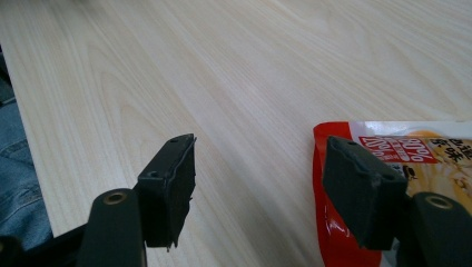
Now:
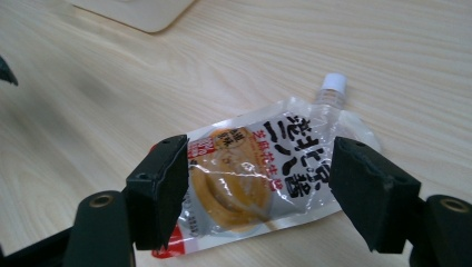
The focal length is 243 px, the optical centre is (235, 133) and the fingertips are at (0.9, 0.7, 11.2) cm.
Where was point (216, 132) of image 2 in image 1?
[422, 135]
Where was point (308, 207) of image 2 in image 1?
out of view
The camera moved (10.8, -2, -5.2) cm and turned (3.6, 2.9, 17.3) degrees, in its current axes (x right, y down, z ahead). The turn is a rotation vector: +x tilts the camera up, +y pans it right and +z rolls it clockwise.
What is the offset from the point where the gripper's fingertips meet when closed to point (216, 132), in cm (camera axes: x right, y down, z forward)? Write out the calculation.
In image 1: (422, 135)
Lens distortion: small
With the camera's turn undone = (422, 135) rotated by (-3.6, -2.9, -17.3) degrees = (397, 98)
Disparity in x = 397 - 216 = 181 px
Pixels from centre = 397 - 235 = 162 px
Depth = (focal length × move right - pixels from centre × move ahead) / disparity = (243 × 10.8 - 162 × (-5.2)) / 181 = (2624.4 - (-842.4)) / 181 = 3466.8 / 181 = 19.2 cm
Right of the camera = (x - centre x) × depth / focal length = (216 - 235) × 19.2 / 243 = -1.5 cm
Down from the camera = (y - centre y) × depth / focal length = (132 - 133) × 19.2 / 243 = -0.1 cm
Offset = (right, down, depth) - fingertips = (-1.5, -0.1, 19.2) - (0.9, 0.7, 11.2) = (-2.4, -0.8, 8.0) cm
Is that point where the fingertips would close? no
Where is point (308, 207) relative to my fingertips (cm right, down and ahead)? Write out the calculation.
In image 1: out of view, so can't triangulate
Depth by eye ≈ 15.4 cm
Right of the camera = (x - centre x) × depth / focal length = (308 - 235) × 15.4 / 243 = 4.6 cm
Down from the camera = (y - centre y) × depth / focal length = (207 - 133) × 15.4 / 243 = 4.7 cm
Offset = (right, down, depth) - fingertips = (4.6, 4.7, 15.4) - (0.9, 0.7, 11.2) = (3.7, 4.0, 4.2) cm
Is that point where the fingertips would close? no
